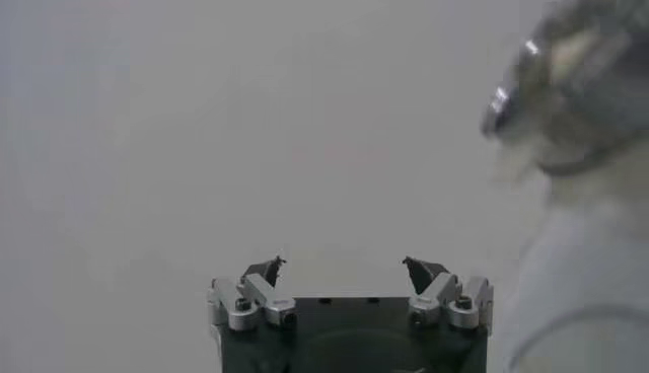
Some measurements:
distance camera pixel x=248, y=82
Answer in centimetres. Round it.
61 cm
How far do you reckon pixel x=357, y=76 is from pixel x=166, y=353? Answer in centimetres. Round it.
64 cm
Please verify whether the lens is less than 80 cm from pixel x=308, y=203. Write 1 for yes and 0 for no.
1
